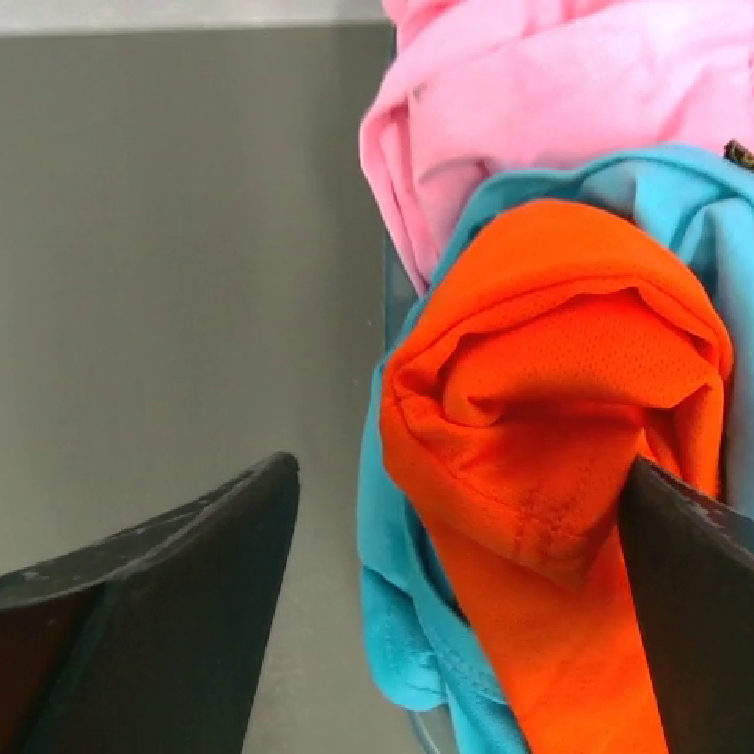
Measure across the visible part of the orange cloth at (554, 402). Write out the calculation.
Physical span ≈ 12.3 cm
Edge pixels: (520, 723), (576, 204)
Apparent span = √((576 − 520)² + (723 − 204)²) = 522 px
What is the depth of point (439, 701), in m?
0.191
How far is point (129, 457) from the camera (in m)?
0.271
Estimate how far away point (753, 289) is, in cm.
15.0
